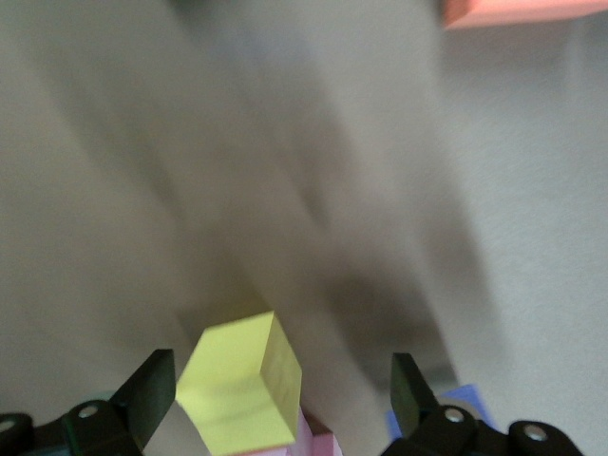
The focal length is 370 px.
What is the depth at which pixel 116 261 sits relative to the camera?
0.893ft

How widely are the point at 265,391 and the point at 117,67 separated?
0.210 m

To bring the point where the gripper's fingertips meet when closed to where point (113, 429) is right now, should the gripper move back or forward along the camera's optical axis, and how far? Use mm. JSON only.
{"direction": "back", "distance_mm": 70}

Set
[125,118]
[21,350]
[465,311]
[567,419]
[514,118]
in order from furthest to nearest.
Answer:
[21,350]
[567,419]
[465,311]
[125,118]
[514,118]

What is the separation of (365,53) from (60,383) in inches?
14.84

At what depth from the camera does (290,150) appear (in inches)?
8.72

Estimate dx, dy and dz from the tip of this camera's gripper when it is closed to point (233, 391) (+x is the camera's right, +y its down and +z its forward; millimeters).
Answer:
(-34, 33, 55)

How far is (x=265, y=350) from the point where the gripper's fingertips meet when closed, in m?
0.072

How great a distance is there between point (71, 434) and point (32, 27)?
23.1cm

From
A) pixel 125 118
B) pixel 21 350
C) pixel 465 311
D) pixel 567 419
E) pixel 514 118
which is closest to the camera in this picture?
pixel 514 118

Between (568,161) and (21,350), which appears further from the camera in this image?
(21,350)

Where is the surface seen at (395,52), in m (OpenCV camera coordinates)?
(0.047, -0.094, 0.193)

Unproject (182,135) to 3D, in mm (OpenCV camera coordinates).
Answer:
(-77, -60, 227)

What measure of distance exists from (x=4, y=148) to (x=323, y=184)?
0.715 ft

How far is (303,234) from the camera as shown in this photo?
24.2 cm

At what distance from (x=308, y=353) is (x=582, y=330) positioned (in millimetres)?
189

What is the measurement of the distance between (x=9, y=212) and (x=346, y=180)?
0.808 feet

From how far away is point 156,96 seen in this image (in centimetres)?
21.9

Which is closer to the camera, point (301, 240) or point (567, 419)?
point (301, 240)

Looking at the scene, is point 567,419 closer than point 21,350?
Yes

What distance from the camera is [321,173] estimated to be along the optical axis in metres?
0.224

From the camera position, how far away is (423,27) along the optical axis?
0.186 m

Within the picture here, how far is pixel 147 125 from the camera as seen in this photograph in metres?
0.227

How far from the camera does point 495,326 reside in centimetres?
25.0

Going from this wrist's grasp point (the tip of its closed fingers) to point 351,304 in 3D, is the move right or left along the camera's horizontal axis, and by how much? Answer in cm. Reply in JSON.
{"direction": "right", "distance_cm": 4.2}

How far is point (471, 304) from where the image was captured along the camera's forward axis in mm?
246

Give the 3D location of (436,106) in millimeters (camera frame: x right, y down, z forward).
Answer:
(71, -69, 201)
